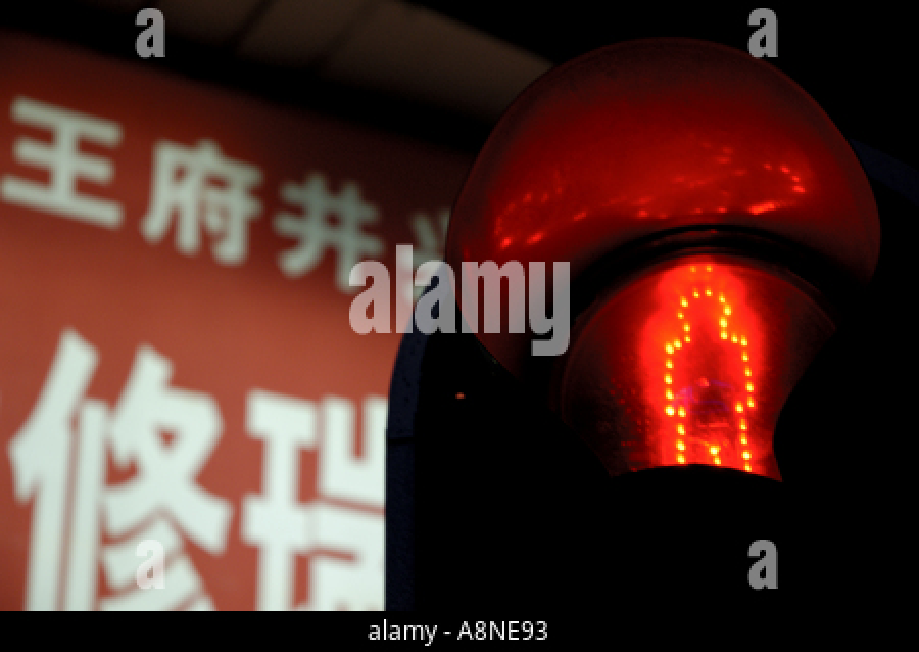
Quick sanity check: the red light lens more than 300 cm out from the camera?
No

If I'm looking through this camera, how far away is the glowing led array?
121.4 cm

The surface at (864, 507) is less than 58 cm from camera, true?
No

